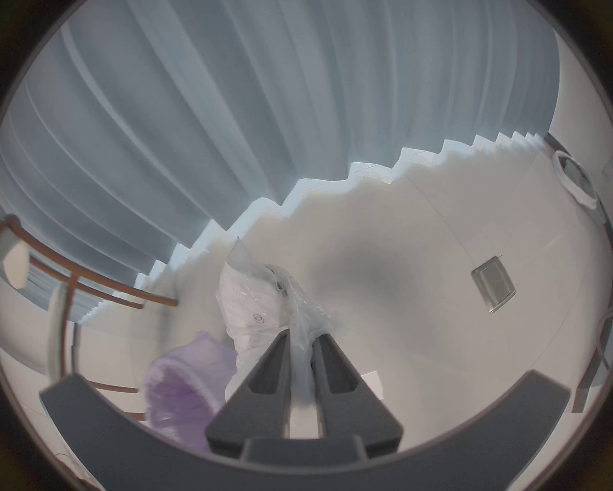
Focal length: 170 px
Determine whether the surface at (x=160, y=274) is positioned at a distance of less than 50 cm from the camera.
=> No.
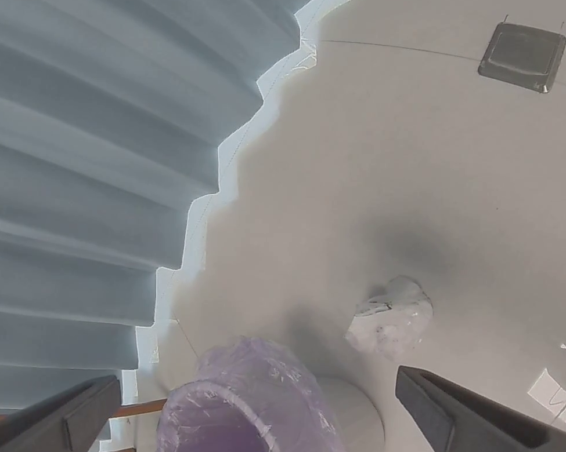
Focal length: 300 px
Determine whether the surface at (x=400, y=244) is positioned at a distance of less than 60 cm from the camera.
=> Yes.
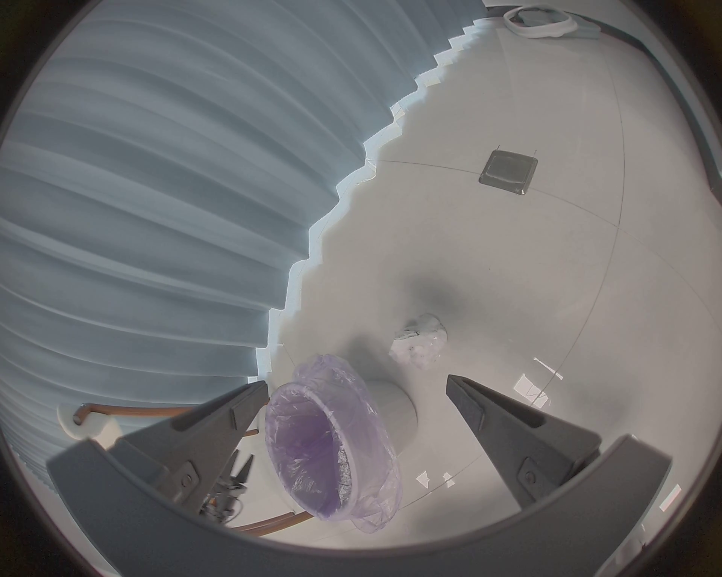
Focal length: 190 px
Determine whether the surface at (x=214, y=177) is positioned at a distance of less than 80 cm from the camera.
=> Yes.
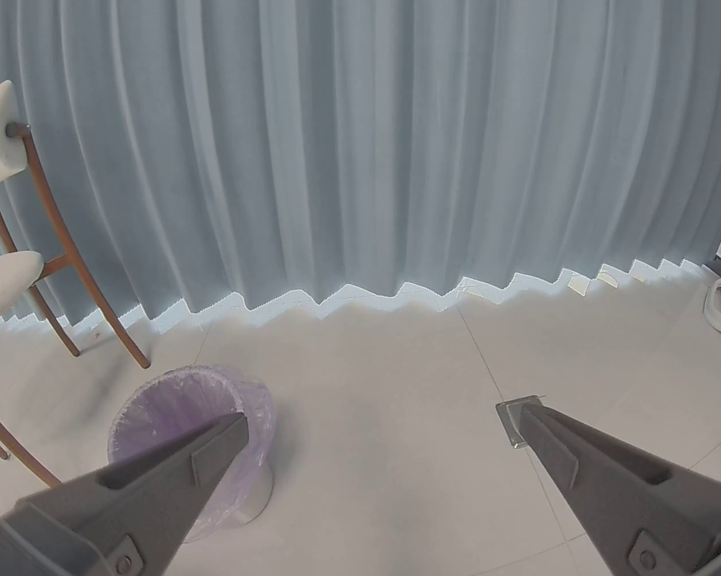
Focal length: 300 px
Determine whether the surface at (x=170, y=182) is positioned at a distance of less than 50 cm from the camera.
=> No.
